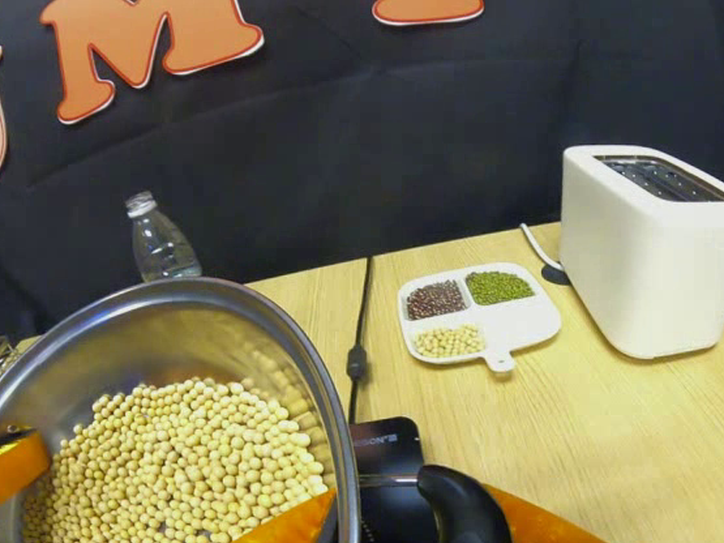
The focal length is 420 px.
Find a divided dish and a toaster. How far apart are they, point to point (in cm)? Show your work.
Divided dish: at (474, 312), depth ≈ 43.4 cm
Toaster: at (656, 248), depth ≈ 27.1 cm
Offset in the image plane ≈ 12.8 cm
Depth offset = 43.4 - 27.1 = 16.3 cm
Distance = √(offset in the image plane² + depth offset²) = √(12.8² + 16.3²) = 20.7 cm
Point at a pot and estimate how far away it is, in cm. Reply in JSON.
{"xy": [155, 353], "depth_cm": 21.4}
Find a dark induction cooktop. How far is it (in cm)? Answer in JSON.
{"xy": [388, 444], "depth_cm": 26.5}
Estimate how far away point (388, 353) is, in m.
0.43
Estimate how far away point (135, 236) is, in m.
0.37
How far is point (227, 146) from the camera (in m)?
0.55
